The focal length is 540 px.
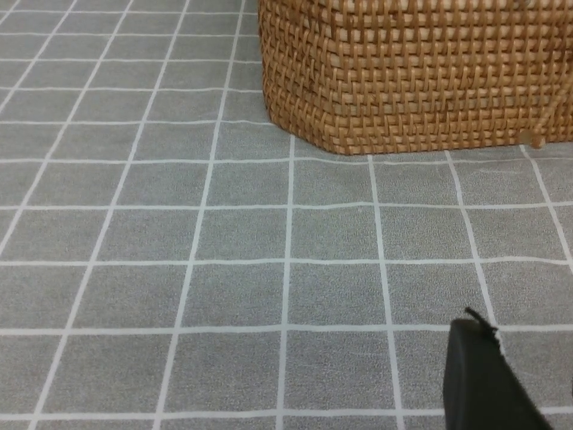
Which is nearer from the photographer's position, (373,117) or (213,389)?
(213,389)

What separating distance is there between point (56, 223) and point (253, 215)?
10.2 centimetres

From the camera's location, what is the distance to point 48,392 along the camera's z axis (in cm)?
22.4

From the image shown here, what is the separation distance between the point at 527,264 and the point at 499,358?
18.6 centimetres

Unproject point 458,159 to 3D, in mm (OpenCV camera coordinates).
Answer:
(103, -34, 319)

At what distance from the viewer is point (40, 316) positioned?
0.821 ft

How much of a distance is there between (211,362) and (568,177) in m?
0.225

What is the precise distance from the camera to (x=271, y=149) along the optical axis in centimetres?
33.0

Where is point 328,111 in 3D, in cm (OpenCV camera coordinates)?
(2.4, -5.9, 30.6)

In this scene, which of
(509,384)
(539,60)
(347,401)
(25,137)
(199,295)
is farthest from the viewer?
(25,137)

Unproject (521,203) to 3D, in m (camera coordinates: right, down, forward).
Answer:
(0.129, -0.006, 0.289)

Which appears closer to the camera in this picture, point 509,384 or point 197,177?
point 509,384

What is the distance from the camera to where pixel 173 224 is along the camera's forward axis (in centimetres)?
28.8

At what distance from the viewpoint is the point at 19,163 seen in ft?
1.076

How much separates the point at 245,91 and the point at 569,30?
0.204m

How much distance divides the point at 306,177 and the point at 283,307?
9.1 cm

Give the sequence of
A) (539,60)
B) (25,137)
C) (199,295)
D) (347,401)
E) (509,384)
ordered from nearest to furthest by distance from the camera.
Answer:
(509,384), (347,401), (199,295), (539,60), (25,137)

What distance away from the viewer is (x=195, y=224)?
28.7 cm

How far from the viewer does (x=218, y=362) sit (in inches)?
9.04

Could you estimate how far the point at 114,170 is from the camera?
0.321 metres

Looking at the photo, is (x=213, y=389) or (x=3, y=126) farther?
(x=3, y=126)

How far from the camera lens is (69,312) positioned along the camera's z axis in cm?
25.1

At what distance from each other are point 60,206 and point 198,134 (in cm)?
9.2
